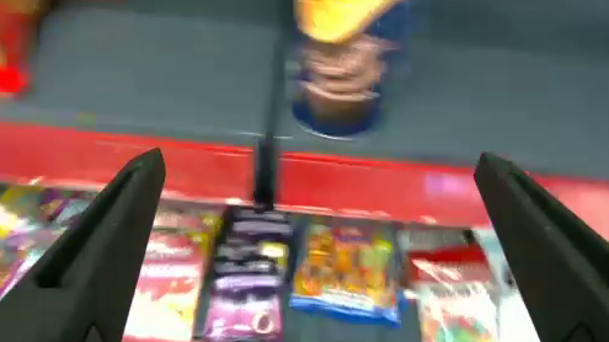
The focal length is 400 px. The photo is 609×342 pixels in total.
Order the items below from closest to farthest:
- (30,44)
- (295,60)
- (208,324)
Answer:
(295,60) → (30,44) → (208,324)

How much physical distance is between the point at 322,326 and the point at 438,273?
0.19 metres

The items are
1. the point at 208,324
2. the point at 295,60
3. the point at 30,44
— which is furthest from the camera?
the point at 208,324

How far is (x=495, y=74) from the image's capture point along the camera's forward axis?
0.32 metres

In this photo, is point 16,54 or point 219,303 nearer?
point 16,54

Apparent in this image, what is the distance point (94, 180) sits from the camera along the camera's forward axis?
249 mm

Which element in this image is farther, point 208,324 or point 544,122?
point 208,324

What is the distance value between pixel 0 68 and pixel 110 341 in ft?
0.81

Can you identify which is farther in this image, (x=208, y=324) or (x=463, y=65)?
(x=208, y=324)

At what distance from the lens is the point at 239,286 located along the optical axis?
1.856 feet

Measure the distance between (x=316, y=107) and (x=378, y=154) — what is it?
0.05 metres

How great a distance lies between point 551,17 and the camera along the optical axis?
398 millimetres

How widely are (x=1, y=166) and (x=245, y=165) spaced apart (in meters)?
0.16

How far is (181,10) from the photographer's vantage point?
1.083 feet

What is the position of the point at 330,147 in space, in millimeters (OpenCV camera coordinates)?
(15, -14, 242)

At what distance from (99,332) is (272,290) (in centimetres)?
50.8

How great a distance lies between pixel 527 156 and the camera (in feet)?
0.84

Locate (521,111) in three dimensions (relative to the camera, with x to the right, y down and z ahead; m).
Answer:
(0.154, -0.042, 0.291)

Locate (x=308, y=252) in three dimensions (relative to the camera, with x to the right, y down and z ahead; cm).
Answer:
(0.5, 12.4, 60.1)

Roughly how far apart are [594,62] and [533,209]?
33.0 cm

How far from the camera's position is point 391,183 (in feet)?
0.80

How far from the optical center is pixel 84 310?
0.242 ft

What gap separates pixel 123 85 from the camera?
26.5cm
